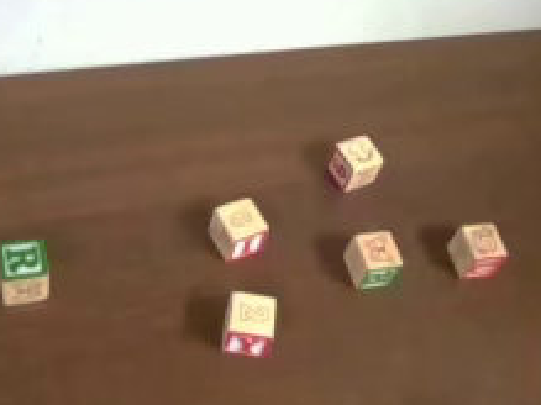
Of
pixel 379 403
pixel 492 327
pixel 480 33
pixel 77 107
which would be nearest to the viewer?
pixel 379 403

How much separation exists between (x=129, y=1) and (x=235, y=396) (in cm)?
32.1

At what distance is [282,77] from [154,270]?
240 millimetres

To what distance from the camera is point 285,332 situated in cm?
56.7

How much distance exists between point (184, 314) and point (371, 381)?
0.456 ft

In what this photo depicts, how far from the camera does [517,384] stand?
58.3 cm

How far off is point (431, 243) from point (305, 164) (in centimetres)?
12.2

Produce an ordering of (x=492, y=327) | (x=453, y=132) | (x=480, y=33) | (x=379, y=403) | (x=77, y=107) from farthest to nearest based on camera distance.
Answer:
(x=480, y=33), (x=453, y=132), (x=77, y=107), (x=492, y=327), (x=379, y=403)

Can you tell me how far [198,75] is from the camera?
70.5 centimetres

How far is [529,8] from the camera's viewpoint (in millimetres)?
833

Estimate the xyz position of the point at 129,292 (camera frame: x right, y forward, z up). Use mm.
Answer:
(-97, 560, -63)

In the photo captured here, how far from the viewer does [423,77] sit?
2.529 feet

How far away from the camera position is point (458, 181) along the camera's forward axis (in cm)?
69.7

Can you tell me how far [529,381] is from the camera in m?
0.588

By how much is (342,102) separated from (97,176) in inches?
9.27

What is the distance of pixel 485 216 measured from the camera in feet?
2.230

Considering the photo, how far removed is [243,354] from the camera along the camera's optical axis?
0.549m

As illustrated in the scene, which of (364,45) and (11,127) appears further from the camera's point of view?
(364,45)

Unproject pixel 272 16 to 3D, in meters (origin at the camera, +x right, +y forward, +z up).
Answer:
(0.003, 0.712, 0.165)

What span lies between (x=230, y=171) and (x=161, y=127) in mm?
69

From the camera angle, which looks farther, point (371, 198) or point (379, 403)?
point (371, 198)

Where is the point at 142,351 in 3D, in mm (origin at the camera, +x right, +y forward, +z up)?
(-85, 534, -99)

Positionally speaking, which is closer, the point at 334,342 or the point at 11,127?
the point at 334,342
